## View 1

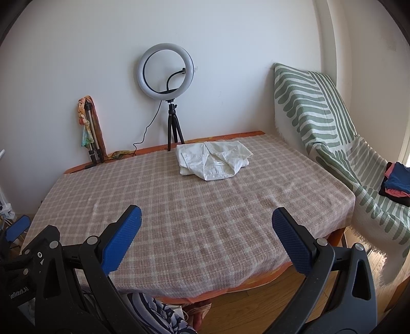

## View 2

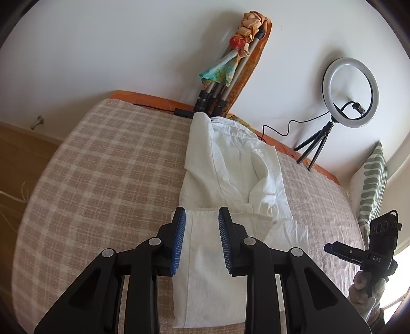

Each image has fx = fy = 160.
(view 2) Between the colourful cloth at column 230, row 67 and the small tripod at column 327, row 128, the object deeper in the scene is the small tripod.
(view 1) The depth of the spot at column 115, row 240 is 0.068 metres.
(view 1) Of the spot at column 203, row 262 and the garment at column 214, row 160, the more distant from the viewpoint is the garment at column 214, row 160.
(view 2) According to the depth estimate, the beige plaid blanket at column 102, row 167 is 0.220 metres from the camera.
